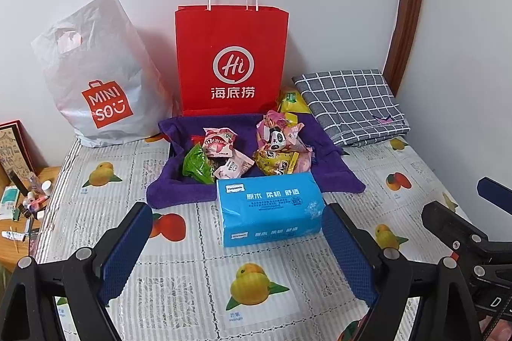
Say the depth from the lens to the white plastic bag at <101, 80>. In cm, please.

37.5 cm

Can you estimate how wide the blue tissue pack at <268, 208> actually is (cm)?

10.0 cm

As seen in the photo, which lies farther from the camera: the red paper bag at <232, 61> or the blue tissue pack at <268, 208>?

the red paper bag

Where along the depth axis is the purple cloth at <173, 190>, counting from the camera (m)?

0.359 m

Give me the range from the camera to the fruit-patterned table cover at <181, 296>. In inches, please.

10.0 in

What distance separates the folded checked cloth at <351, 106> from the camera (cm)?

58.5 cm

